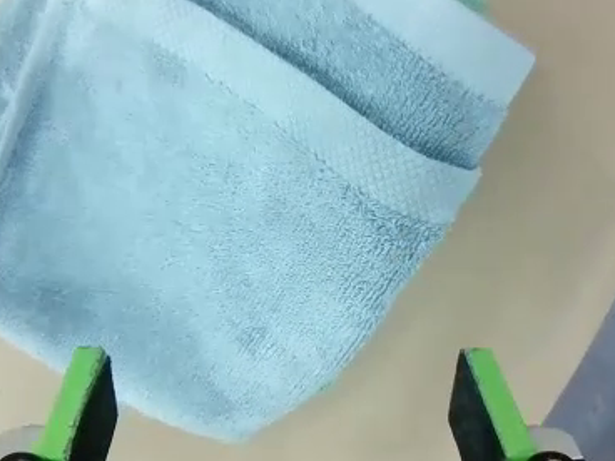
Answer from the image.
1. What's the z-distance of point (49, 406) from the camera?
0.31 m
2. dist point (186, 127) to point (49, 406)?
0.20 m
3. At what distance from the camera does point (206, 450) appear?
0.30 m
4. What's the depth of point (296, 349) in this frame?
0.22 m
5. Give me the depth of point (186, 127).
0.20 m
